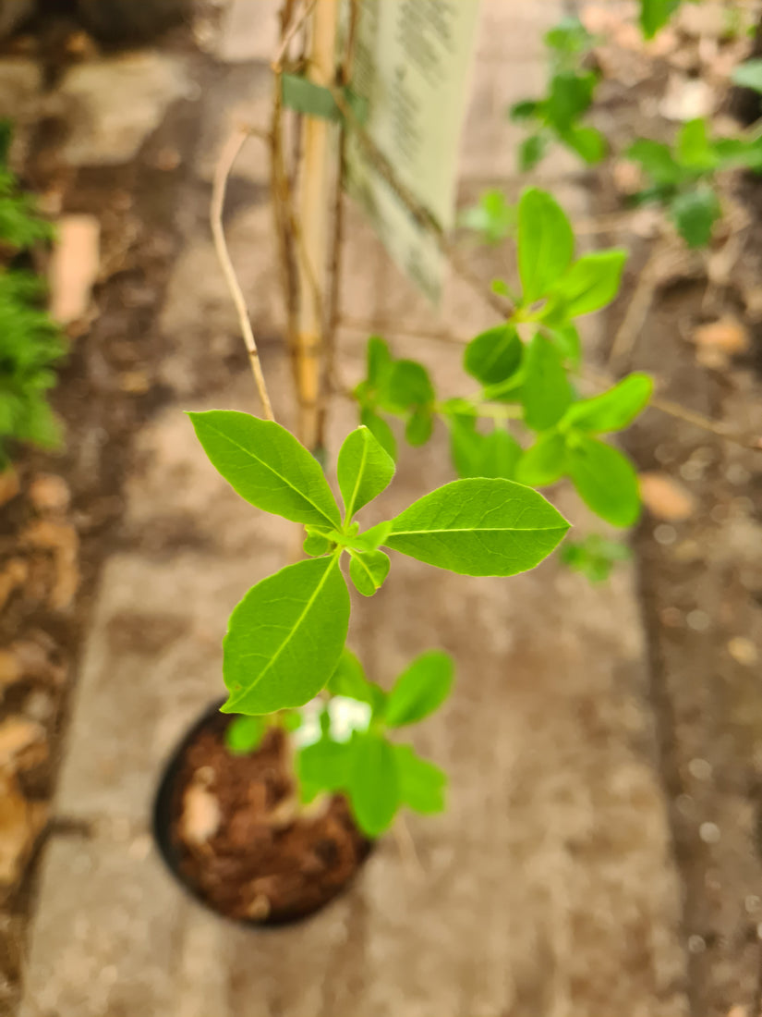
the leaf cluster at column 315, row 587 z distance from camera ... 12.0 inches
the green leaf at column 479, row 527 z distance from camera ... 11.9 inches
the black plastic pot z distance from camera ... 28.9 inches
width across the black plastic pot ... 5.6 inches
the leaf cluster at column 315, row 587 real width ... 3.8 inches
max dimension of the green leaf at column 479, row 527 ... 2.0 inches
